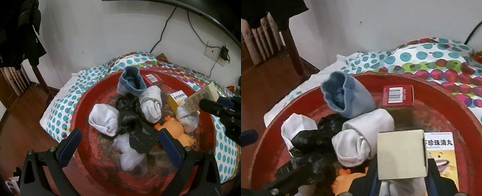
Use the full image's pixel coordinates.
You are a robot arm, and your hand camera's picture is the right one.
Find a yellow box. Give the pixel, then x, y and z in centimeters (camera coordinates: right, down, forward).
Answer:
(441, 155), at (8.9, 6.5, 18.0)

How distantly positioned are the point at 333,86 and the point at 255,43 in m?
2.512

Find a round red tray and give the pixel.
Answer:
[475, 135]

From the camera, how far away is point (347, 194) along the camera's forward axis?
0.077m

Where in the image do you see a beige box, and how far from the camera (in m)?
(401, 154), 0.100 m

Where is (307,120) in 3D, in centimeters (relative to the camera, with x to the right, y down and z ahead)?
(-8.0, 3.2, 25.6)

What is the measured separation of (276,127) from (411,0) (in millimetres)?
467

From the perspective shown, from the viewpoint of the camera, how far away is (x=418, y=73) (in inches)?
13.90

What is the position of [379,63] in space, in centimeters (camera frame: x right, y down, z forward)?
(3.9, -7.7, 39.3)

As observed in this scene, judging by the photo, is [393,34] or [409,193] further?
[393,34]

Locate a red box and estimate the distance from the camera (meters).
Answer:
(398, 95), 0.250 meters

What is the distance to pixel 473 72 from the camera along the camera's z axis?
32.7 cm

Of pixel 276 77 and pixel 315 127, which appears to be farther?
pixel 276 77

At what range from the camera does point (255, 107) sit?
5.261ft

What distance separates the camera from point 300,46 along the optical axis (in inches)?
63.90

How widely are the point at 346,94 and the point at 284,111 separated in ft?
0.443

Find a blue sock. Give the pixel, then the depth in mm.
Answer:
(346, 94), 219 mm

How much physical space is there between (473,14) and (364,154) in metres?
0.388

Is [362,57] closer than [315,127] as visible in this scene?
No

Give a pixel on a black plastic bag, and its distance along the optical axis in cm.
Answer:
(317, 143), 20.3 cm

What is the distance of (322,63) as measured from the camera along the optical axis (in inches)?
54.28

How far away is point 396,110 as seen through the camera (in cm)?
24.0

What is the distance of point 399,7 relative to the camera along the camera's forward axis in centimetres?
50.6
